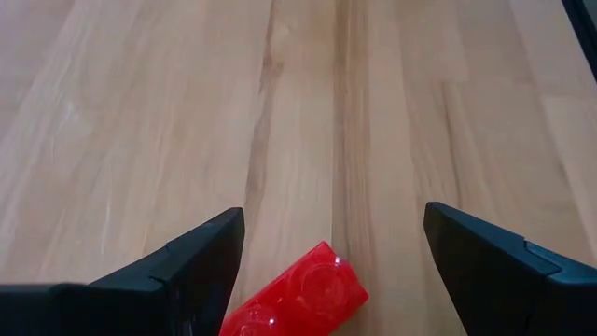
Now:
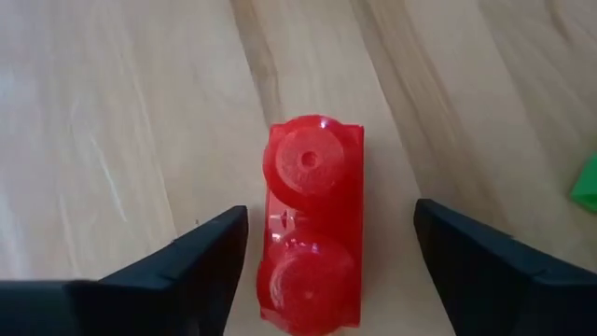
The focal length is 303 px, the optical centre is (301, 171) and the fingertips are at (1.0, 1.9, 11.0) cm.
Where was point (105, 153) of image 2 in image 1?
[114, 198]
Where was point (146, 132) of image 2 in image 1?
[152, 196]
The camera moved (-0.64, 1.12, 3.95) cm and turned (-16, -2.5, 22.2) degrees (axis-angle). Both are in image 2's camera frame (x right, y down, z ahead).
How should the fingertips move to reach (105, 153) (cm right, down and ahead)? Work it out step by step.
In image 1: (114, 198)
Lens distortion: small
Without the rotation = (114, 198) rotated by (16, 2.5, -22.2) degrees = (142, 179)
Parallax in x = 142 - 105 = 37 px
Pixels from centre = 142 - 301 = -159 px
Depth = (focal length * move right - pixels from centre * move ahead) / parallax = (303 * (-0.64) - (-159) * 3.95) / 37 = (-193.92 - (-628.05)) / 37 = 434.13 / 37 = 11.7 cm
Right of the camera = (x - centre x) * depth / focal length = (105 - 301) * 11.7 / 303 = -7.6 cm
Down from the camera = (y - centre y) * depth / focal length = (153 - 171) * 11.7 / 303 = -0.7 cm
From the fingertips = (right, down, depth) - fingertips = (-7.6, -0.7, 11.7) - (1.0, 1.9, 11.0) = (-8.6, -2.6, 0.7) cm
If I closed now, would that point be between the fingertips? no
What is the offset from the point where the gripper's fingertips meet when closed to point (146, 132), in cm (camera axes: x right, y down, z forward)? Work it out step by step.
In image 1: (152, 196)
Lens distortion: small
Without the rotation = (152, 196) rotated by (16, 2.5, -22.2) degrees = (173, 164)
Parallax in y = 164 - 132 = 32 px
Pixels from centre = 164 - 171 = -7 px
Depth = (focal length * move down - pixels from centre * move ahead) / parallax = (303 * 1.12 - (-7) * 3.95) / 32 = (339.36 - (-27.65)) / 32 = 367.01 / 32 = 11.5 cm
Right of the camera = (x - centre x) * depth / focal length = (146 - 301) * 11.5 / 303 = -5.9 cm
Down from the camera = (y - centre y) * depth / focal length = (132 - 171) * 11.5 / 303 = -1.5 cm
From the fingertips = (right, down, depth) - fingertips = (-5.9, -1.5, 11.5) - (1.0, 1.9, 11.0) = (-6.9, -3.4, 0.5) cm
If I closed now, would that point be between the fingertips? no
